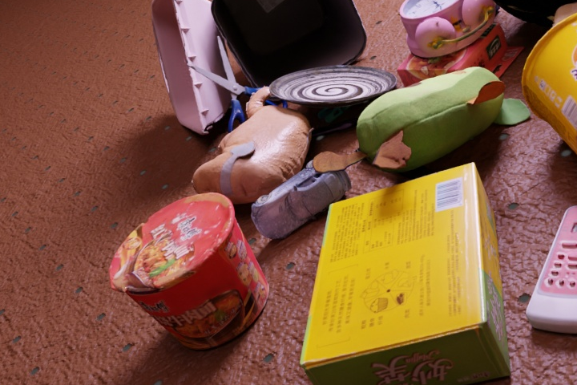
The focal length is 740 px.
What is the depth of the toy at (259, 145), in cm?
96.8
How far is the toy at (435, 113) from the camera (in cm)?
80.3
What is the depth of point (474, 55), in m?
0.953
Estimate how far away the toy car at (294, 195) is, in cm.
84.3
